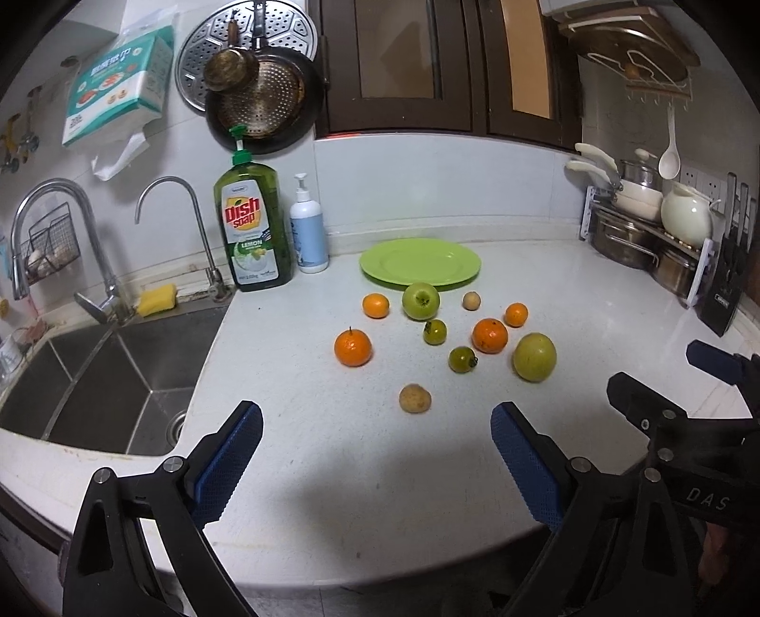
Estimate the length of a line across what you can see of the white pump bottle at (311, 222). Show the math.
Real size ≈ 5.9 cm
Edge pixels: (290, 226), (323, 221)
Size in the image = sqrt((323 - 290)^2 + (226 - 221)^2) = 33 px
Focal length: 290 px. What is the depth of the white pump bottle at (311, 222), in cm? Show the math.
Distance from the camera = focal length * real size / size in the image = 290 * 5.9 / 33 = 51.8 cm
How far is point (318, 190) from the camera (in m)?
0.541
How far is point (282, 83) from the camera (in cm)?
36.6
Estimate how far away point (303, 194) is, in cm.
46.8
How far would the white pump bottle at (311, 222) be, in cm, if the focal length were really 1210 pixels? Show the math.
Distance from the camera = focal length * real size / size in the image = 1210 * 5.9 / 33 = 216.3 cm
